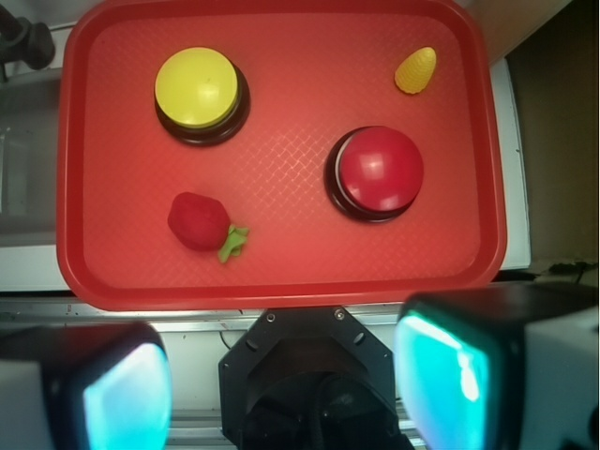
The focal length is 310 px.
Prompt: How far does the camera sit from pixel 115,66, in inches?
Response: Pixel 115,66 sits about 11.2 inches away.

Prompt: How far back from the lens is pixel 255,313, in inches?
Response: About 11.0 inches.

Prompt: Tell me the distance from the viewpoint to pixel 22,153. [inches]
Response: 11.0 inches from the camera.

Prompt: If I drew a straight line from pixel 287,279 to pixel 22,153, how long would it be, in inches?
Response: They're about 11.2 inches apart.

